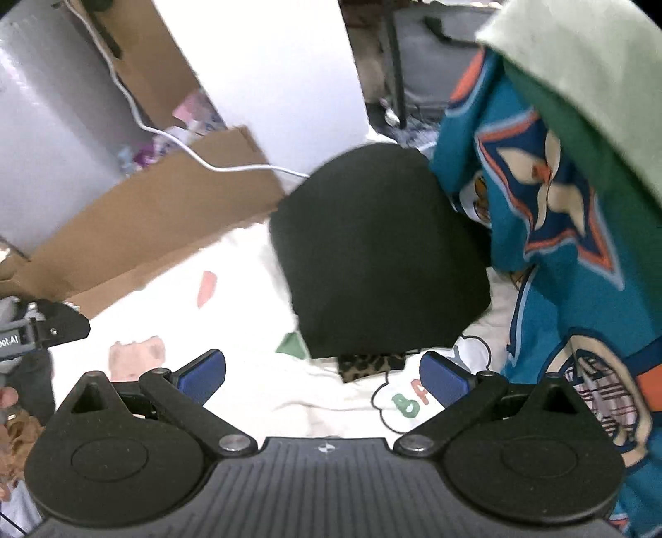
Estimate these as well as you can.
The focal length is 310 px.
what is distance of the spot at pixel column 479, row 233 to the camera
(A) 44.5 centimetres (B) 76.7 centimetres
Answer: A
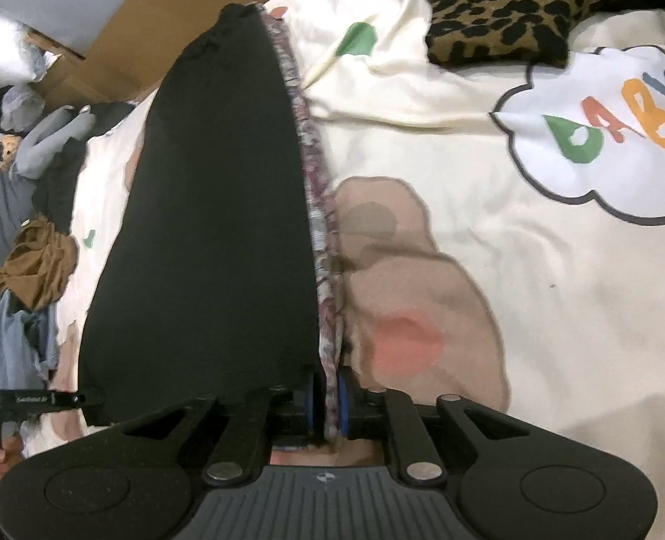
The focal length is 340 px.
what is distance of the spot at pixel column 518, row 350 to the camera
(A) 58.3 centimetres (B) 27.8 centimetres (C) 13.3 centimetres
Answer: C
